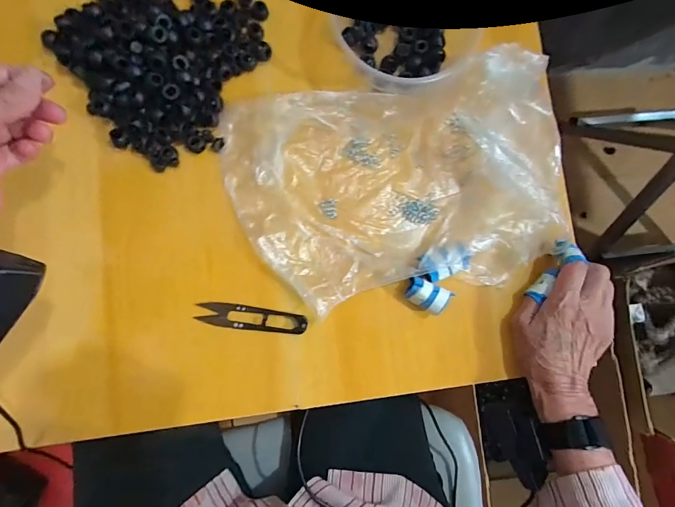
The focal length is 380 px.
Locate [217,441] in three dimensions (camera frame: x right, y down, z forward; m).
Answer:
(-0.141, 0.221, 0.447)

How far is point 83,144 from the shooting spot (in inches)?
14.34

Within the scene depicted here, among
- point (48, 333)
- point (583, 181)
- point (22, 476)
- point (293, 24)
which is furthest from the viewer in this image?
point (583, 181)

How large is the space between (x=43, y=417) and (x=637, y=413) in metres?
0.832

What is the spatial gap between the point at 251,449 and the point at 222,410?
0.137 meters

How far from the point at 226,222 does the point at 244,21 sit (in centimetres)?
20.6

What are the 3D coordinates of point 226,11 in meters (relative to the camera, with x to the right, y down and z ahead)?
(-0.111, -0.242, 0.382)

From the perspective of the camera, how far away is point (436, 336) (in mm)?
376

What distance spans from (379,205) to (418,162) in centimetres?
6.0

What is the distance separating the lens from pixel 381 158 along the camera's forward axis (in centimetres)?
38.7

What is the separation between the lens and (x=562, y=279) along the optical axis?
349 mm

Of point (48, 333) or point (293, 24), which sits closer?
point (48, 333)

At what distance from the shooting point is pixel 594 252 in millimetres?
837

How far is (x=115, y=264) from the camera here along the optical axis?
0.357m

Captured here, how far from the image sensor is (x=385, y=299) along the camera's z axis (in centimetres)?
37.1

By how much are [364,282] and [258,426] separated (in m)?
0.246

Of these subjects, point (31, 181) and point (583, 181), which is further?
point (583, 181)

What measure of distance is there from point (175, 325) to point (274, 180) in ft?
0.539

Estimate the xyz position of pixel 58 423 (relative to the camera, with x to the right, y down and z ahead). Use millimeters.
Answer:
(-250, 153, 342)

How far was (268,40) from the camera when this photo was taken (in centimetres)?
38.8

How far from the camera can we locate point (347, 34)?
14.93 inches

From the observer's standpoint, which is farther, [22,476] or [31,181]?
[22,476]

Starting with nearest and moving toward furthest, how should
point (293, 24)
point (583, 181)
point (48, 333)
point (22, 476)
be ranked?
1. point (48, 333)
2. point (293, 24)
3. point (22, 476)
4. point (583, 181)
